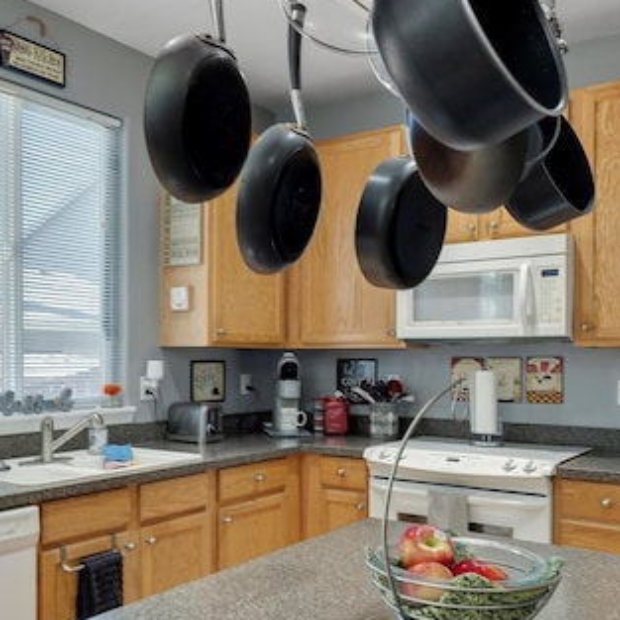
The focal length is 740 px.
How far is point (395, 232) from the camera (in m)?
1.157
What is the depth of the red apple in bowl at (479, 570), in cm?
110.5
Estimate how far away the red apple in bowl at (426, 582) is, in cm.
102.5
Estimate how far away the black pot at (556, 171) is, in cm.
106.4
